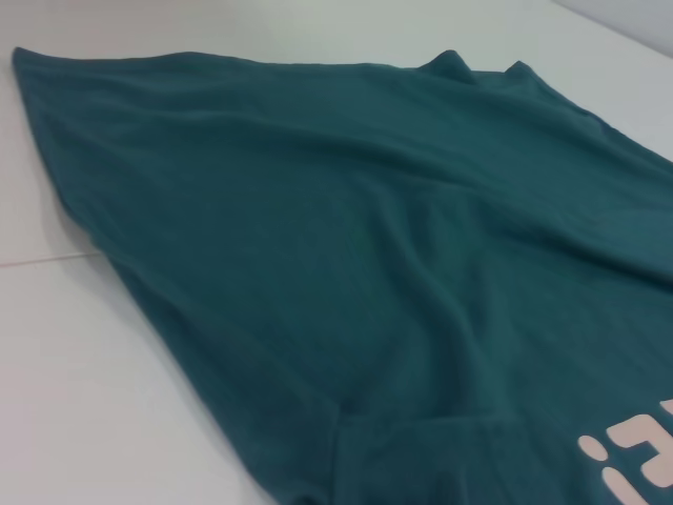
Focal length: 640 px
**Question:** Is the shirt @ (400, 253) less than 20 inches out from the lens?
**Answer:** Yes.

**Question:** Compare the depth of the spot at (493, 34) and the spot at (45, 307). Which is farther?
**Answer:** spot at (493, 34)

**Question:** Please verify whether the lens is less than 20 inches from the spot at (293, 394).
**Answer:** Yes.

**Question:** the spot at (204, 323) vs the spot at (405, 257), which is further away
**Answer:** spot at (405, 257)

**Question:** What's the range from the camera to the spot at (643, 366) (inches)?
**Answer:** 13.1

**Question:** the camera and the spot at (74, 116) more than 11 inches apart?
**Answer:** Yes.

